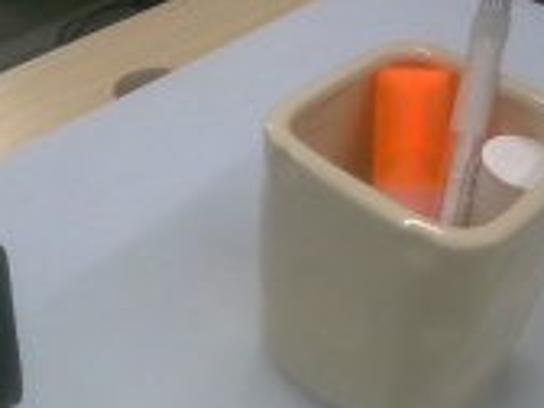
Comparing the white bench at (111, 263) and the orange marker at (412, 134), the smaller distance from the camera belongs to the orange marker.
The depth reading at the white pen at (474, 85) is two hundred twenty-two millimetres.
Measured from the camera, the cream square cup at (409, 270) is one hundred eighty-three millimetres away.
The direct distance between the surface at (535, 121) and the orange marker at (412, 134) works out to thirty-nine millimetres.
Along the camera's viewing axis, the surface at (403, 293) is one hundred ninety millimetres out.
